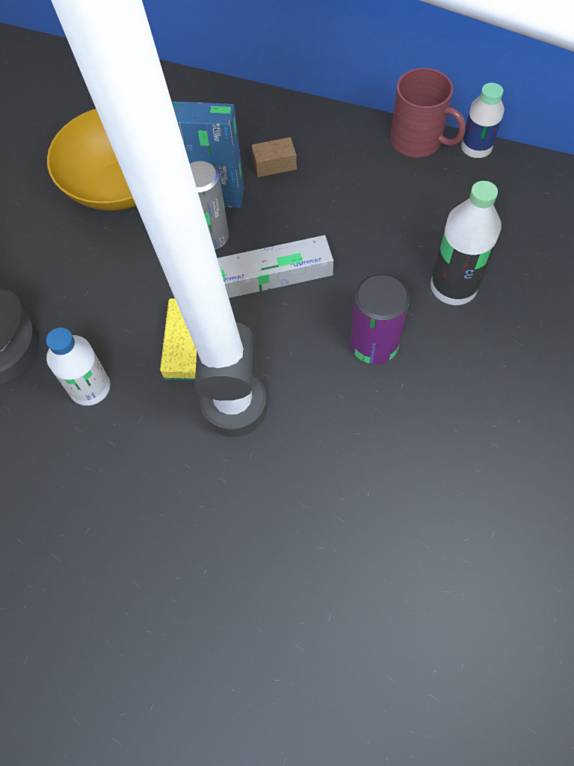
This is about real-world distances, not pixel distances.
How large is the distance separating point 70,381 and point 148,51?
52.0 centimetres

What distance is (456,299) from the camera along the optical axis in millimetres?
984

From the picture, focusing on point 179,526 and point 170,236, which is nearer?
point 170,236

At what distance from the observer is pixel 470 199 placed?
2.768 feet

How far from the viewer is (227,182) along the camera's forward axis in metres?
1.03

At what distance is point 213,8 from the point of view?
127.9cm

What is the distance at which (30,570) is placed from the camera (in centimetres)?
85.2

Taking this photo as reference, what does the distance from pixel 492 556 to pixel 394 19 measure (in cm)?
87.1

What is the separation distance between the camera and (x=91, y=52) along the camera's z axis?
419 millimetres

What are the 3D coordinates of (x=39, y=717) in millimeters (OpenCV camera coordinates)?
(-271, 365, 781)

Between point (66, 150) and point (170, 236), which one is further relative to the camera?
point (66, 150)

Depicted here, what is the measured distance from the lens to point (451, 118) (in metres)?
1.31

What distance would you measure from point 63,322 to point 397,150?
57.5 centimetres

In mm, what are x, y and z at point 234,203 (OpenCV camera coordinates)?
(-79, -269, 1074)

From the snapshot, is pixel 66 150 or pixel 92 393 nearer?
pixel 92 393

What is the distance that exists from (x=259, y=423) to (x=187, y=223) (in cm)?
39.5

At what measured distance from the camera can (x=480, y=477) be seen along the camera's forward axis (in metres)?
0.89

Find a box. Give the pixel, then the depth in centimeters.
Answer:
(276, 266), 98.8 centimeters
